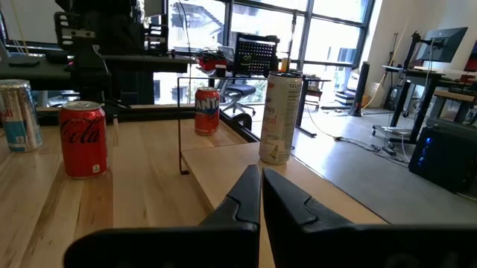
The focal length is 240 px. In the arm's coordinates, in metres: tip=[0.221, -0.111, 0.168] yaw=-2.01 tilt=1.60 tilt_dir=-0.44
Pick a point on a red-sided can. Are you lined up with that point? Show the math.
Red-sided can: at (82, 114)
Going straight down, the gripper lands: below the picture
Gap right in the picture ≈ -0.253 m
Gap up in the picture ≈ 0.267 m
Picture right, in the arm's axes = (cos(yaw), sin(yaw)) = (cos(-2.01), sin(-2.01)) = (-0.425, -0.905)
Picture up, in the arm's axes = (-sin(yaw), cos(yaw)) = (0.905, -0.425)
Move = gap right · picture right + gap up · picture up = -0.253 · (-0.425, -0.905) + 0.267 · (0.905, -0.425) = (0.349, 0.115) m
Target = tip + move = (0.221, -0.111) + (0.349, 0.115) = (0.570, 0.004) m
Distance to move = √(0.349² + 0.115²) = 0.367 m
Lined up (within 0.02 m)? 0.367 ≥ 0.02, so no
